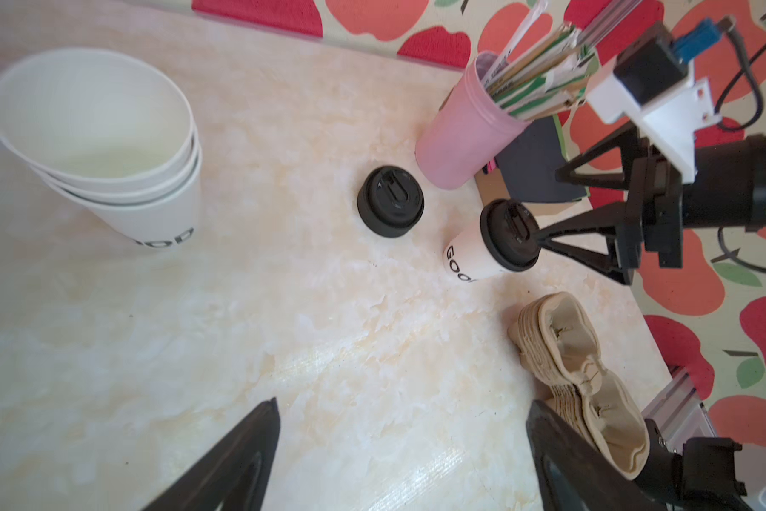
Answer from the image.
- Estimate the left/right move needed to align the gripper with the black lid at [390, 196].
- Left by 1.1 centimeters.
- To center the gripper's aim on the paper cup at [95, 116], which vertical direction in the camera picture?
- Up.
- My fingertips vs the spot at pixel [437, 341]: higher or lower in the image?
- Lower.
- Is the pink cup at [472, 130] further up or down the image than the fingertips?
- Up.
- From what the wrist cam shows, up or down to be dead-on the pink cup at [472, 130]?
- Up.
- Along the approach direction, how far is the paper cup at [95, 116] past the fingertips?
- 15.9 centimeters.
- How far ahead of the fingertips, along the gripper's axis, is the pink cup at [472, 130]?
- 34.3 centimeters.
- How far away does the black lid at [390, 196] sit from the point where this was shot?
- 37.3 centimeters.
